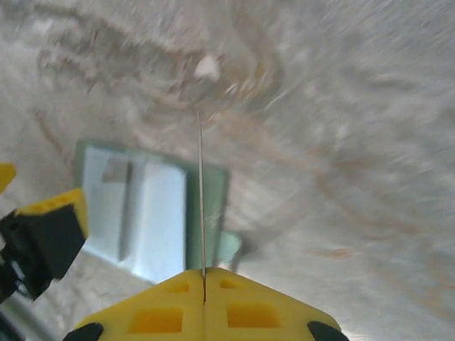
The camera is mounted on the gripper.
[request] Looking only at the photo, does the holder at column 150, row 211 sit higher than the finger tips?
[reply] Yep.
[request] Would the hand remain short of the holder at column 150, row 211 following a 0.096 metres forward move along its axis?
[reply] yep
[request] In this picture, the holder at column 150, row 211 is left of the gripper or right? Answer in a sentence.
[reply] To reach the holder at column 150, row 211, the hand has to go left.
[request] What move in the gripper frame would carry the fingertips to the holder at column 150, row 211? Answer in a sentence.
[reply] In the end effector's own frame, reaching the holder at column 150, row 211 takes a move of 0.040 metres left, 0.077 metres down and 0.151 metres forward.
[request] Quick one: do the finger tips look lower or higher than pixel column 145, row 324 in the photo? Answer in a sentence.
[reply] The finger tips are higher in the photo.
